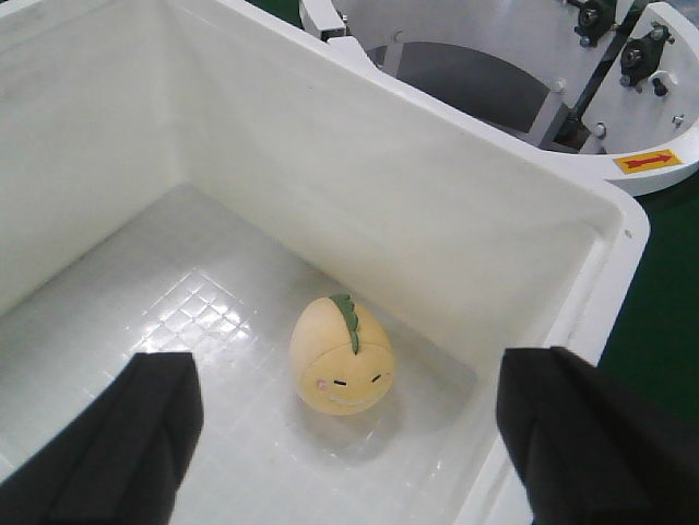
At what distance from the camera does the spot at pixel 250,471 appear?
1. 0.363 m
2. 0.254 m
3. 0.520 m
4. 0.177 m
1
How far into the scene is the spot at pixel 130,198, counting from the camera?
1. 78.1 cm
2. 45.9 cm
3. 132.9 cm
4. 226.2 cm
2
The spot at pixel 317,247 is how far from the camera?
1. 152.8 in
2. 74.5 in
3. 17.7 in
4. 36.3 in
3
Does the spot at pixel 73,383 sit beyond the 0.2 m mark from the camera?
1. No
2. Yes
2
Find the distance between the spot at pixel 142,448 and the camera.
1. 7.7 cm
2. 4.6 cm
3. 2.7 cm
1
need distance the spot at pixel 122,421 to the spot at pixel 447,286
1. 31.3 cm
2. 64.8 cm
1
